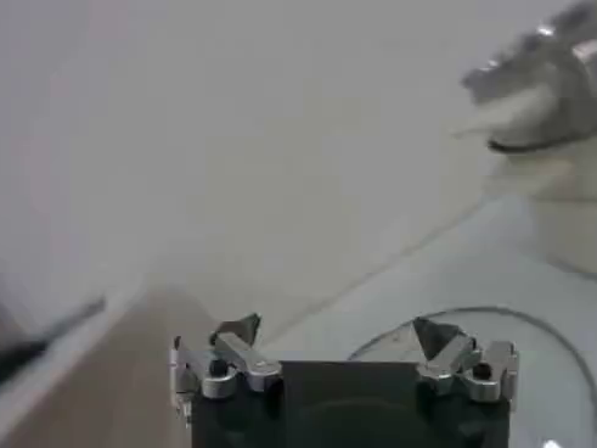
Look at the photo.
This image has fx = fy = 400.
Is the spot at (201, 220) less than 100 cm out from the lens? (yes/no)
Yes
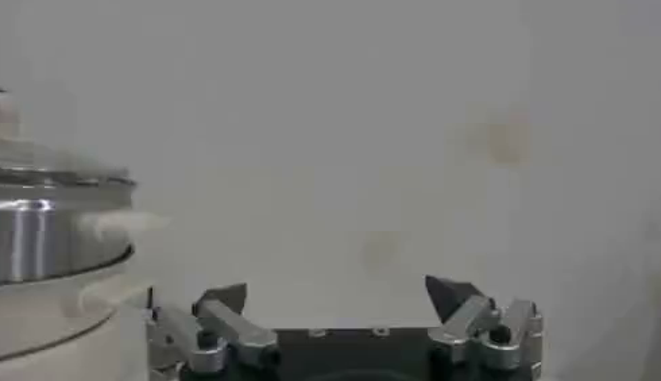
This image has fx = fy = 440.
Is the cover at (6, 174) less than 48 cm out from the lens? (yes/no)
Yes
